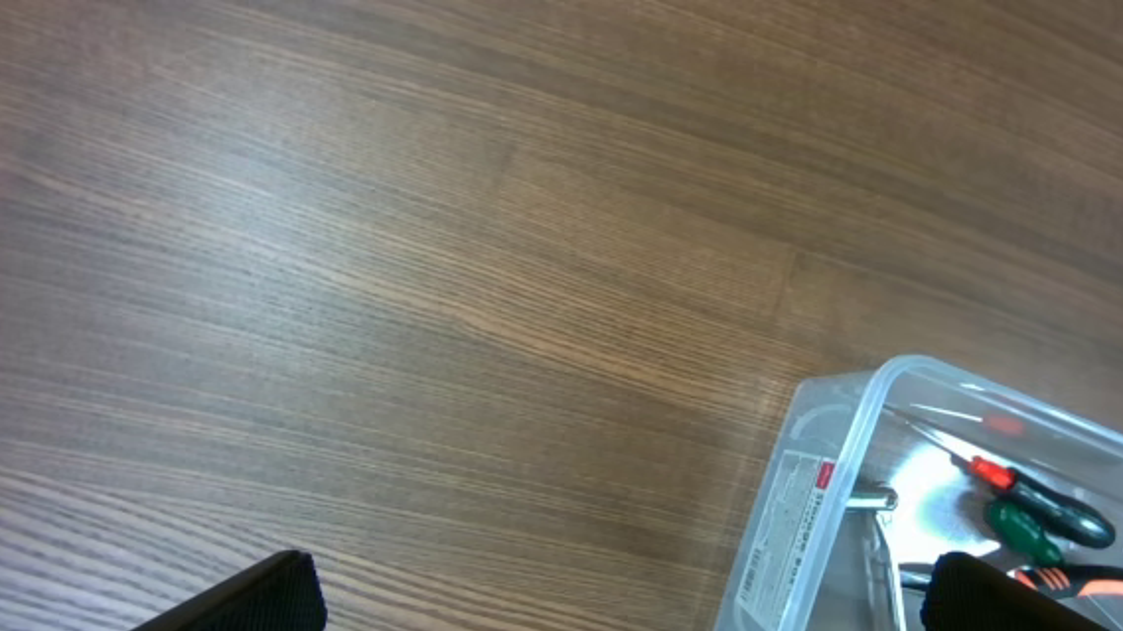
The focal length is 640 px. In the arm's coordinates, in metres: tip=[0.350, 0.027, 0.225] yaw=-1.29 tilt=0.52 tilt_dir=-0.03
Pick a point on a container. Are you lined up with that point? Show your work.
Container: pixel (822, 551)
Going straight down, the gripper lands at: (543, 440)
Offset right in the image: about 0.105 m
Offset up in the image: about -0.036 m
Image right, in the arm's axes = (cos(yaw), sin(yaw)) = (cos(-1.29), sin(-1.29)) = (0.277, -0.961)
Image up, in the arm's axes = (-sin(yaw), cos(yaw)) = (0.961, 0.277)
Move = offset right * image right + offset up * image up = 0.105 * (0.277, -0.961) + (-0.036) * (0.961, 0.277) = (-0.006, -0.111) m
Target = tip + move = (0.350, 0.027) + (-0.006, -0.111) = (0.344, -0.084) m
Distance to move = sqrt((-0.006)^2 + (-0.111)^2) = 0.111 m
Lined up (within 0.02 m)? 0.111 >= 0.02, so no
